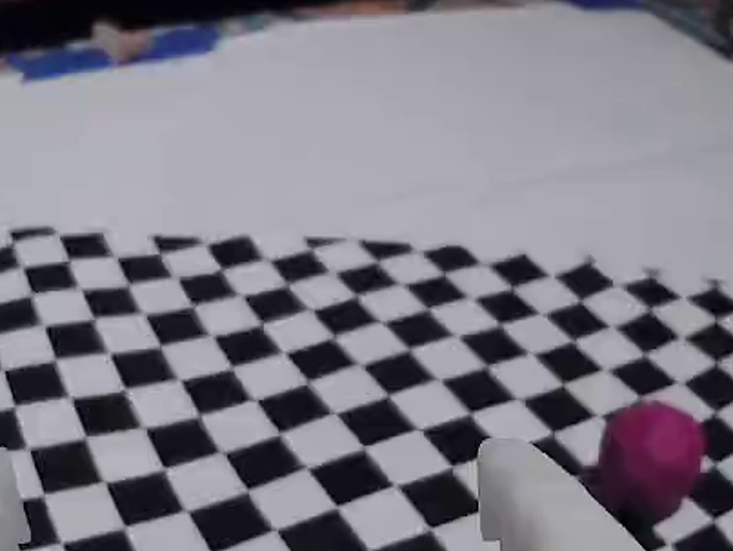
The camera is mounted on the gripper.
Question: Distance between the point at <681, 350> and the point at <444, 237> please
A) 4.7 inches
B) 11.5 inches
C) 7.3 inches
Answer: A

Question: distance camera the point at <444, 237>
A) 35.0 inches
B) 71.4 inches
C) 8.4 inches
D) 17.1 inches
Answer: D

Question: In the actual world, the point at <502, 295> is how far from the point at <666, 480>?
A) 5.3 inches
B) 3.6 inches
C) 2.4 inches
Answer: A

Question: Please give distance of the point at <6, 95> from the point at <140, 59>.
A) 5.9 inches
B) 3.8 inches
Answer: B

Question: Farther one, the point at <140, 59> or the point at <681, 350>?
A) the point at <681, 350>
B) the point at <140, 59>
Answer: B

